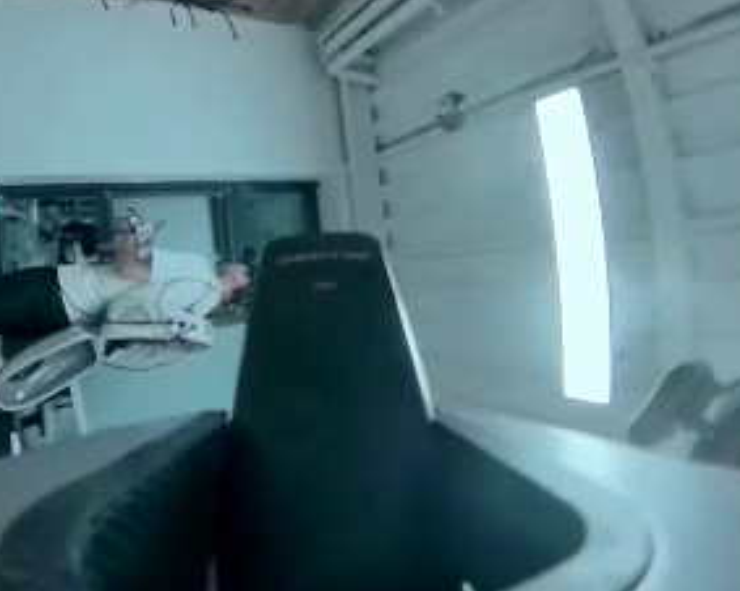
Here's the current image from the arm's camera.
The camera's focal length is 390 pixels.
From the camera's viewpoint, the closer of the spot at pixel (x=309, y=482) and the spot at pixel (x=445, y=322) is the spot at pixel (x=309, y=482).
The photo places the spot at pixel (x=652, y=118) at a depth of 1.26 meters.
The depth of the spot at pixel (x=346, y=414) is 0.10 meters.
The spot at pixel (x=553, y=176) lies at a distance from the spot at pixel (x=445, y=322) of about 1.30 meters.
